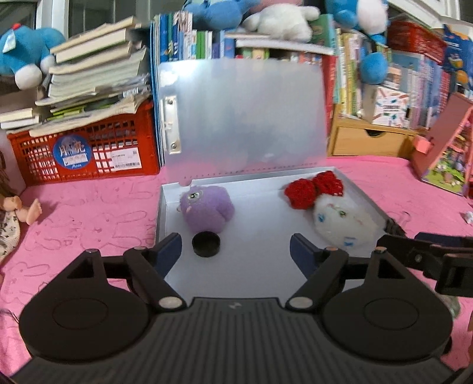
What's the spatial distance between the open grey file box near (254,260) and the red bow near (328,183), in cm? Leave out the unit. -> 15.5
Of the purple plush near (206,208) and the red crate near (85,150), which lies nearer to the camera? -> purple plush
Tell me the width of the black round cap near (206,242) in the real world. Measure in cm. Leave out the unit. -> 3.3
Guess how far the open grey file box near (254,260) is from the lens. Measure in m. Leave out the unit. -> 0.245
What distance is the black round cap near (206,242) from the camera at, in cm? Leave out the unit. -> 25.1
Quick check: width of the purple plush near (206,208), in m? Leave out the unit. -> 0.074
